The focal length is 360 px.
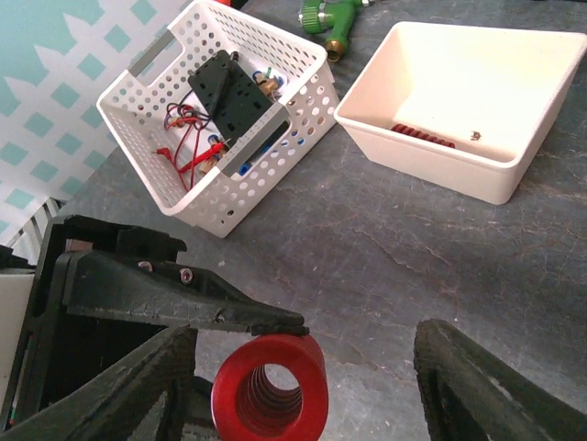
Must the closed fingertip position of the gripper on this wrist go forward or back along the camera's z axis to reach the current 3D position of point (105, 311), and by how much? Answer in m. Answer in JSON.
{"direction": "forward", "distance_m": 0.023}

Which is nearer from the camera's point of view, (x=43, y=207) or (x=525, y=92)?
(x=525, y=92)

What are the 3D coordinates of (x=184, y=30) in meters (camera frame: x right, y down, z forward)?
(-0.146, -0.258, 0.487)

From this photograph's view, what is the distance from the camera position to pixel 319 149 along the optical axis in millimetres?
375

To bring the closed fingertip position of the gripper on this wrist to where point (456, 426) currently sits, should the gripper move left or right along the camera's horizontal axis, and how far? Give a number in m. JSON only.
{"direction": "right", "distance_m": 0.035}

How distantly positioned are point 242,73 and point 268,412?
42.0cm

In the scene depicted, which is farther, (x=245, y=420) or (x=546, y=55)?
(x=546, y=55)

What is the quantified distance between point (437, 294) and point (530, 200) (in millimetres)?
98

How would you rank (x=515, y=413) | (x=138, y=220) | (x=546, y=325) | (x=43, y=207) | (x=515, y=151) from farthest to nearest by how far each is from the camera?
(x=43, y=207) → (x=138, y=220) → (x=515, y=151) → (x=546, y=325) → (x=515, y=413)

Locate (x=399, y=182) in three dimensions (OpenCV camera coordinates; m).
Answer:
(0.097, -0.033, 0.318)

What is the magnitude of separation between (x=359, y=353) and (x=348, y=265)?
0.071m

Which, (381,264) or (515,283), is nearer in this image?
(515,283)

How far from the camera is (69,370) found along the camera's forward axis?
127mm

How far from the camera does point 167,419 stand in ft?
0.268

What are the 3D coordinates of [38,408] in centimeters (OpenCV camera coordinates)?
(-8.5, 6.4, 11.9)

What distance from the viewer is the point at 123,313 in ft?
0.385

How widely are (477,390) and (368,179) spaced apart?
0.923 feet

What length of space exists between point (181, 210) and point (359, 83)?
7.35 inches

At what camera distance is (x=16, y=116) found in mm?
520

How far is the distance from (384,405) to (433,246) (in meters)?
0.123

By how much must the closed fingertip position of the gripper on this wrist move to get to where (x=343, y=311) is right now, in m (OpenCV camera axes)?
(0.042, 0.043, 0.195)

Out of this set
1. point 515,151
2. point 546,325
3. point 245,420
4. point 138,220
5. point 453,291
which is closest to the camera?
point 245,420

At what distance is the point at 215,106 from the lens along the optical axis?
1.425 feet

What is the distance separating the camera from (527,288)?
24.1 cm

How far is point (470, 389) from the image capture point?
0.215 feet

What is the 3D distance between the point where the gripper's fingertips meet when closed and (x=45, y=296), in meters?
0.105

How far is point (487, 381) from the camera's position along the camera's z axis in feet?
0.196
